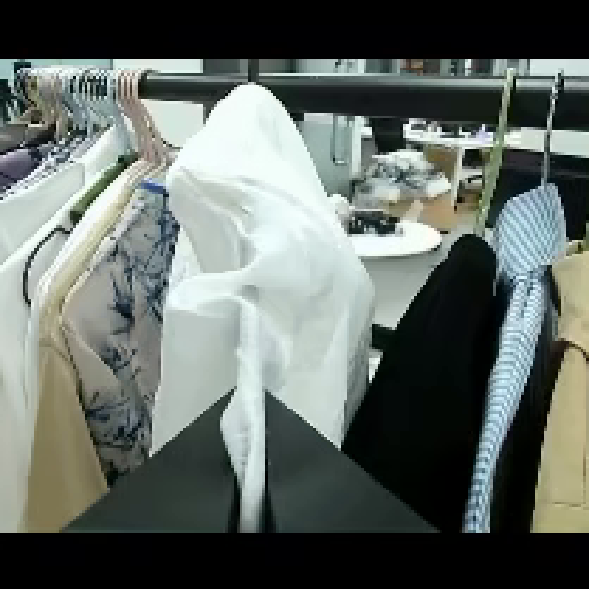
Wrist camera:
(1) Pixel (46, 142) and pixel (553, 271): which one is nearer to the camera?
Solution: Pixel (553, 271)
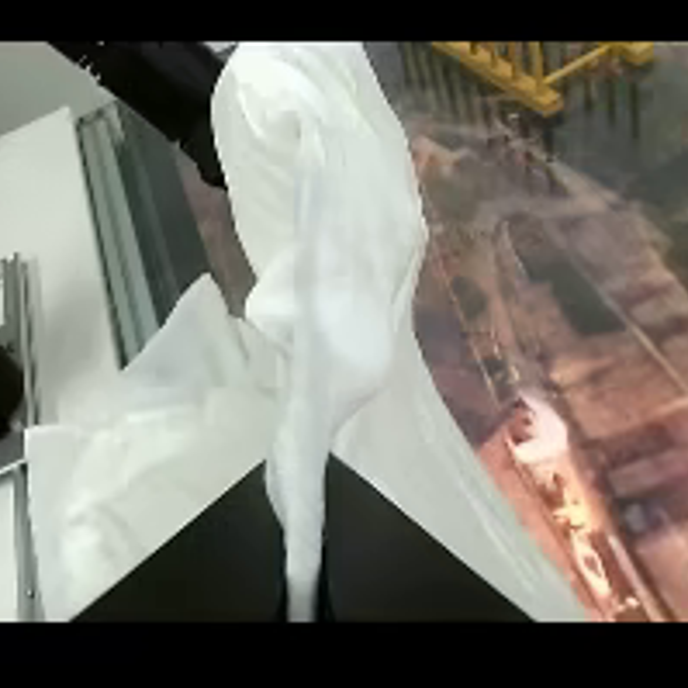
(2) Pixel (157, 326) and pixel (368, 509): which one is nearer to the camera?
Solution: Pixel (368, 509)
